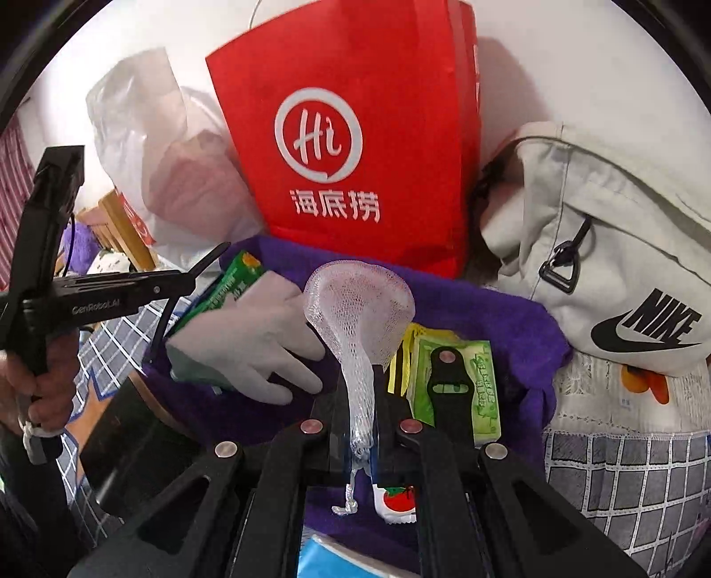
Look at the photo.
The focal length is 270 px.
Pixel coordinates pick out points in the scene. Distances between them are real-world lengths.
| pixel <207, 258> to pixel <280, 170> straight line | 10.8 cm |
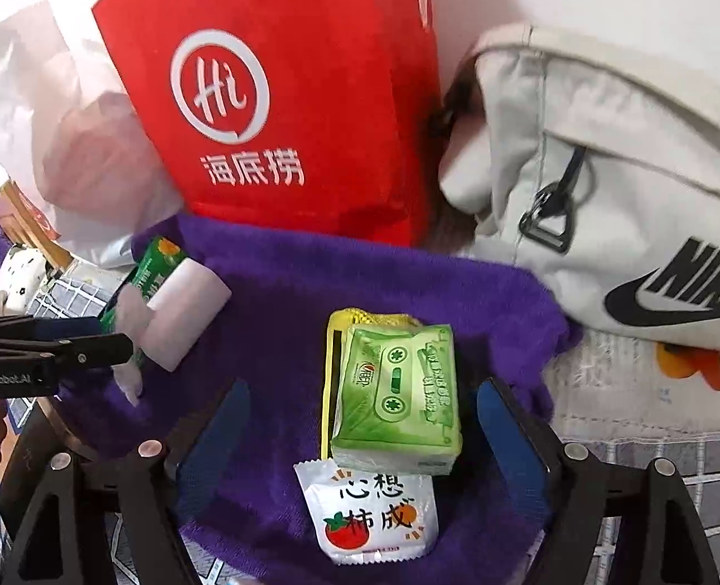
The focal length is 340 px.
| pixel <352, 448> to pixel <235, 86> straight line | 20.9 cm |
